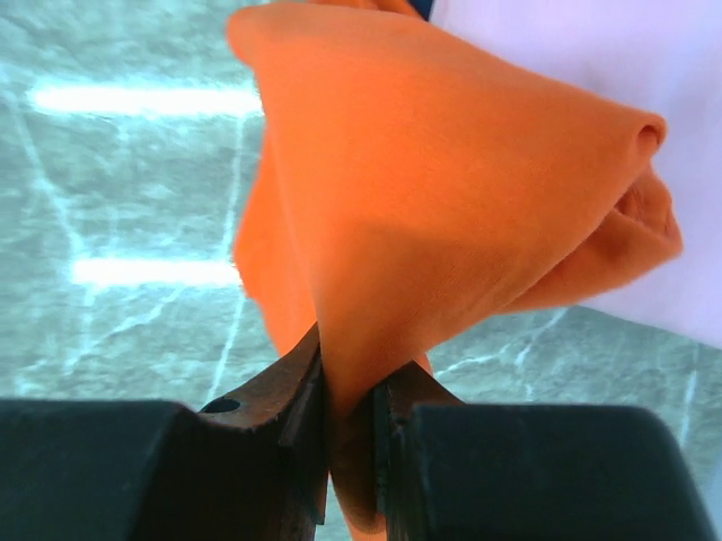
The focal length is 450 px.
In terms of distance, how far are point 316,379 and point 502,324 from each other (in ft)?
0.873

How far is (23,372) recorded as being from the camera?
35.0cm

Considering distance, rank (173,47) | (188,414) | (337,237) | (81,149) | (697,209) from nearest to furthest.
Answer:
(188,414) → (337,237) → (697,209) → (173,47) → (81,149)

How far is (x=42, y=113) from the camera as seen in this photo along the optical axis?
28.1cm

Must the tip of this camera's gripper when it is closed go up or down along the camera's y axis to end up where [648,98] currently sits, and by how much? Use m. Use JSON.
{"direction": "up", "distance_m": 0.096}

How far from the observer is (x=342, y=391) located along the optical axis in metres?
0.106

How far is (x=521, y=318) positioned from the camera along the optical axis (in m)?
0.332

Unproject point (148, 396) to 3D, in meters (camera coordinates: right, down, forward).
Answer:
(-0.180, 0.104, 0.358)

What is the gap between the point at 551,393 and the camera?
357 mm

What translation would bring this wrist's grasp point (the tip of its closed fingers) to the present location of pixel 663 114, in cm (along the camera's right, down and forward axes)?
(14.1, -9.0, 5.4)

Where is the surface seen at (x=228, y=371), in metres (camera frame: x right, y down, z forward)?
(-0.112, 0.081, 0.349)

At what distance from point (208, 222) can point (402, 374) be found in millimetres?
250

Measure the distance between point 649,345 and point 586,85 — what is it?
235 millimetres

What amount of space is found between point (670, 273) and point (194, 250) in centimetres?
29.4

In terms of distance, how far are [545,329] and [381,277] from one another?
0.261m

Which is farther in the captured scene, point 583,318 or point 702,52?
point 583,318

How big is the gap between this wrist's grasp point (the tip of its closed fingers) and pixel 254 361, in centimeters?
22.1

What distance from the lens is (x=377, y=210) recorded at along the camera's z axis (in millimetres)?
121

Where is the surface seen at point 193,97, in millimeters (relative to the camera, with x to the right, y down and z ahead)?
(-111, -108, 278)

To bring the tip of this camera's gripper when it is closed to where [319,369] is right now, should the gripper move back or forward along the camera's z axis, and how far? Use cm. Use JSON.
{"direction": "back", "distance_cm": 4.8}

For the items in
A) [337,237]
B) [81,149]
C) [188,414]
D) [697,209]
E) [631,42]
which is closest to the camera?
[188,414]

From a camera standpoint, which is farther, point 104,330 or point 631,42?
point 104,330

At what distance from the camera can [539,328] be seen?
1.102ft

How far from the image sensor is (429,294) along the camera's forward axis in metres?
0.114

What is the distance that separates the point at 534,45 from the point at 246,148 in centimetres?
18.1

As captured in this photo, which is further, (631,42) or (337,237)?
(631,42)

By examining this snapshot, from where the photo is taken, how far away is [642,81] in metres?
0.198
